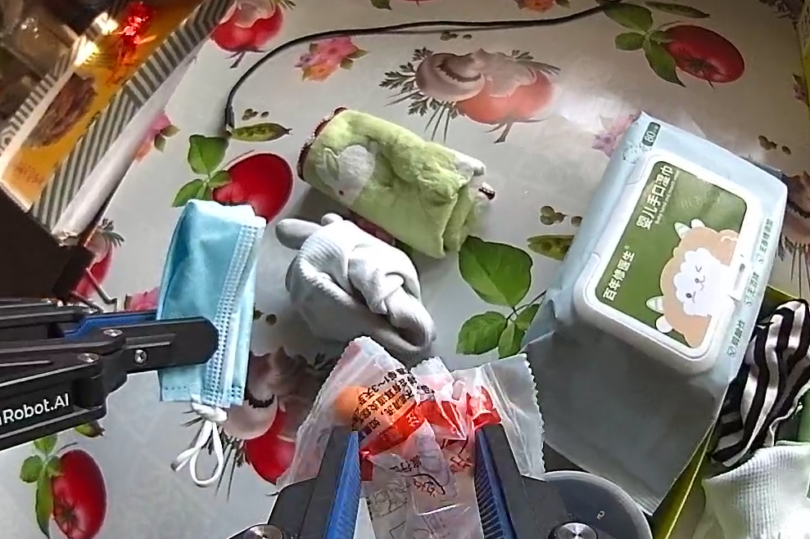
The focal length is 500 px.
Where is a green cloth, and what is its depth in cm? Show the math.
Position in the image: (415, 188)
Endpoints: (372, 222), (412, 132)
Size in the image = √((412 − 372)² + (222 − 132)²) = 98 px
True size ≈ 5.6 cm
Depth = focal length × true size / size in the image = 500 × 5.6 / 98 = 28.6 cm
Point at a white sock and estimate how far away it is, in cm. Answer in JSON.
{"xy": [762, 517], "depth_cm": 16.1}
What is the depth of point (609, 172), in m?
0.222
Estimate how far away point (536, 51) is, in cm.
32.7
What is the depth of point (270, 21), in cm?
38.5
